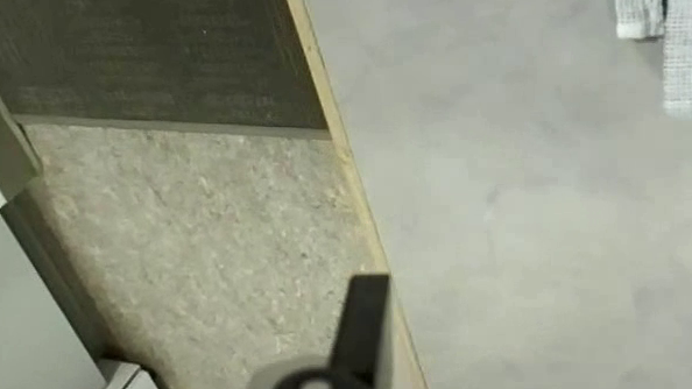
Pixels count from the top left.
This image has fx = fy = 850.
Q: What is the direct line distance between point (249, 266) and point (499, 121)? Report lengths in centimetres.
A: It comes to 160.0 centimetres.
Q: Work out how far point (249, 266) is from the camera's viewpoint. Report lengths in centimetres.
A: 193.3 centimetres or so.
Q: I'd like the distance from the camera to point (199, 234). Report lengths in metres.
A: Roughly 1.950 metres.
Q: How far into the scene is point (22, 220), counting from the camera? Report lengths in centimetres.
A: Point (22, 220) sits about 218.1 centimetres away.
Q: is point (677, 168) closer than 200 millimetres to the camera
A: no
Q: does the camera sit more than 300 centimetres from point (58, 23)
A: no
